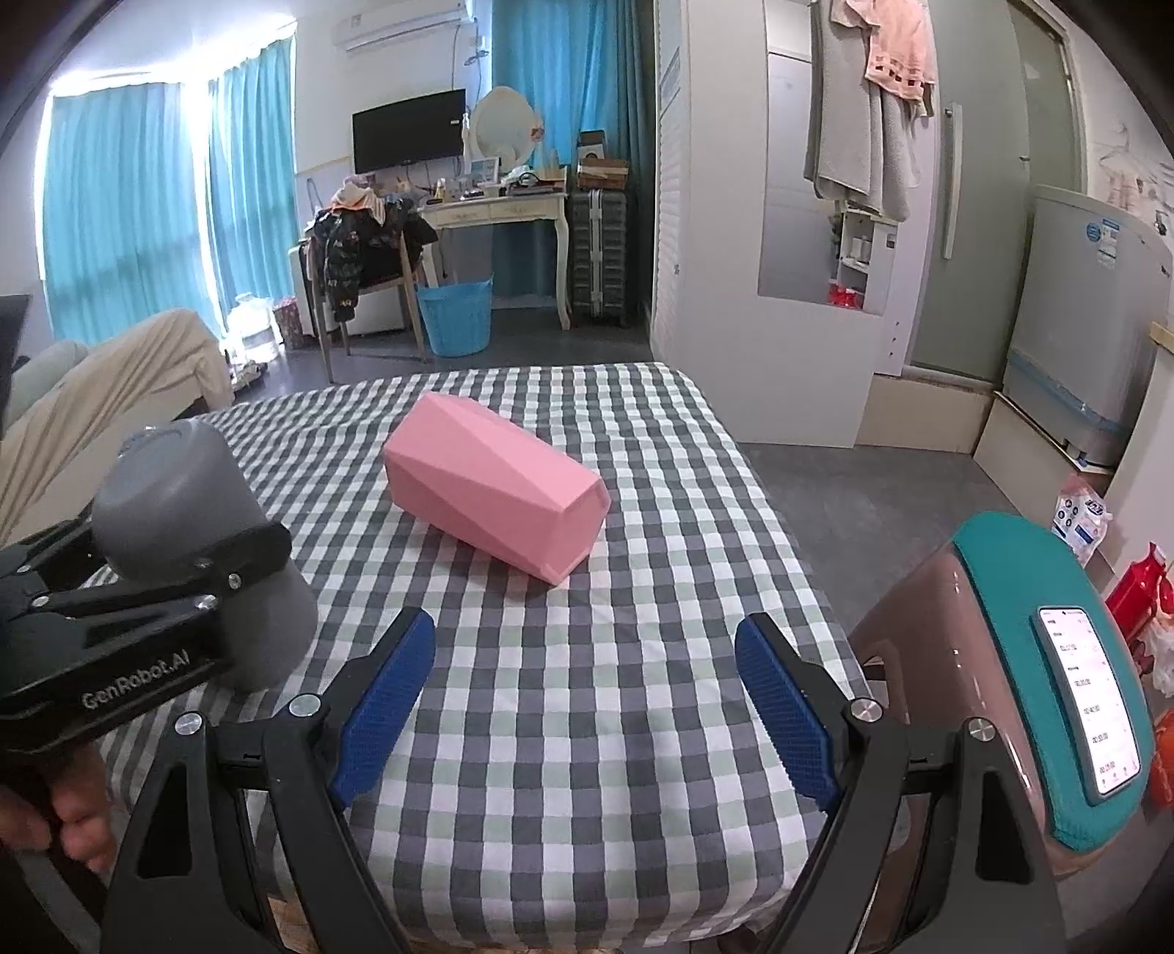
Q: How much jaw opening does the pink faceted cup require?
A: 2.3 inches.
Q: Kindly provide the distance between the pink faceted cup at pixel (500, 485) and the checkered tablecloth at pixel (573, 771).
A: 4.5 inches.
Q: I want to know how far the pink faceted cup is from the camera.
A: 7.2 inches.
